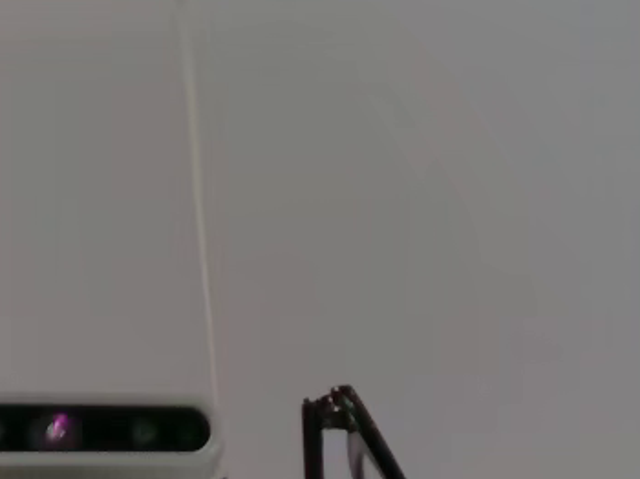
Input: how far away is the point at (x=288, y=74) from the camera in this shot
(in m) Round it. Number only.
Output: 0.82
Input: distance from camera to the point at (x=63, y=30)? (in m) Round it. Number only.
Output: 0.79
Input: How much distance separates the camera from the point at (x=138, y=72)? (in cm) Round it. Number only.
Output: 80
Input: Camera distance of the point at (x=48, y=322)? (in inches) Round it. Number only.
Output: 31
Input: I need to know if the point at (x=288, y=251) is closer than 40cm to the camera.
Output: No.
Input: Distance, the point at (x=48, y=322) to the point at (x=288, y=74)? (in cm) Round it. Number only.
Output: 25
